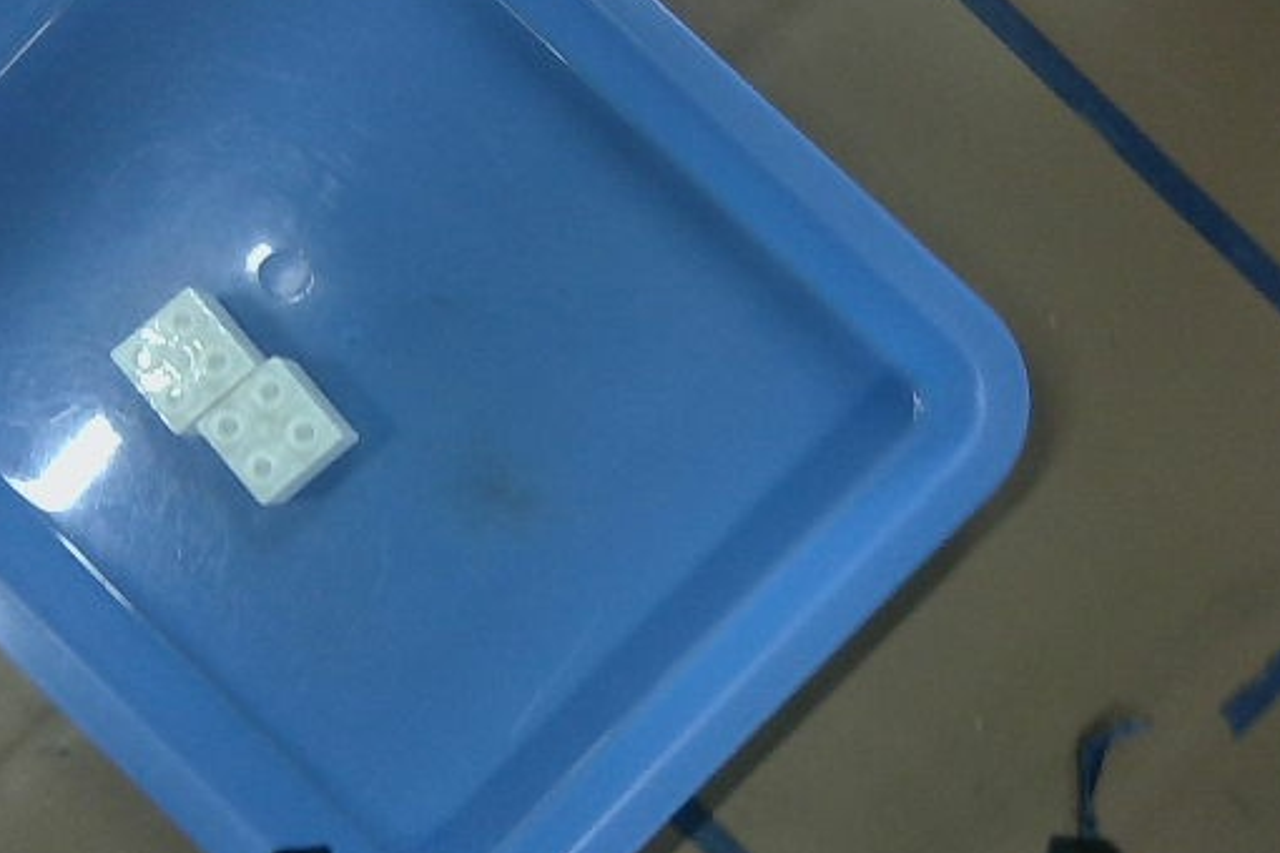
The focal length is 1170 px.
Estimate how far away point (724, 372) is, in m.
0.36
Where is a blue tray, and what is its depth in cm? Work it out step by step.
Location: (673, 400)
Opposite edges: (20, 663), (664, 12)
Size in the image = √((664 - 20)² + (663 - 12)²) = 916 px
True size ≈ 26.3 cm
Depth = focal length · true size / size in the image = 1170 · 26.3 / 916 = 33.6 cm
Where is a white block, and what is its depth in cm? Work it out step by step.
Location: (277, 430)
Opposite edges: (238, 386), (314, 476)
Size in the image = √((314 - 238)² + (476 - 386)²) = 118 px
True size ≈ 3.5 cm
Depth = focal length · true size / size in the image = 1170 · 3.5 / 118 = 34.7 cm
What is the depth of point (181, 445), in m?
0.37
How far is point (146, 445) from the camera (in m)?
0.37
